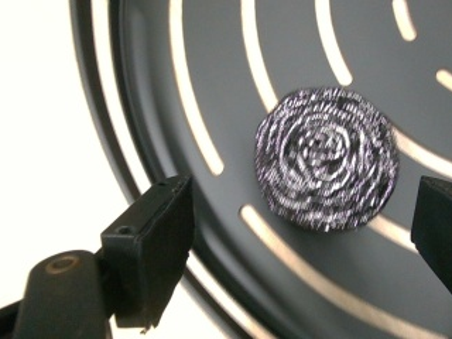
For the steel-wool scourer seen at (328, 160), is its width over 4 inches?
No
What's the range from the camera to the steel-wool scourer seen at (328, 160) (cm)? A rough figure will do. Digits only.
12
